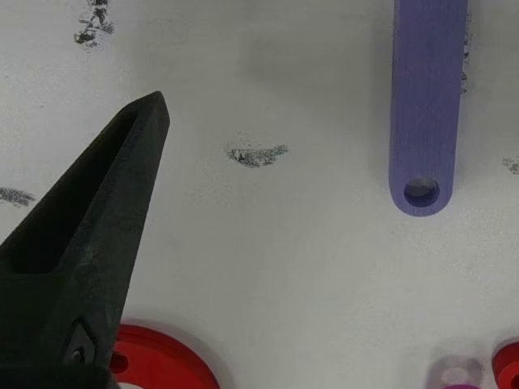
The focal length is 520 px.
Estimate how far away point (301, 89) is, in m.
0.15
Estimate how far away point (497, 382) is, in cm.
17.6
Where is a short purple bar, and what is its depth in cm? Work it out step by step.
Pixel: (430, 55)
Edges: (392, 52), (466, 55)
Size in the image = sqrt((466 - 392)**2 + (55 - 52)**2) = 74 px
Actual size ~ 2.0 cm
Depth = focal length * actual size / size in the image = 520 * 2.0 / 74 = 14.1 cm
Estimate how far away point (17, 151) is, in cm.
15.7
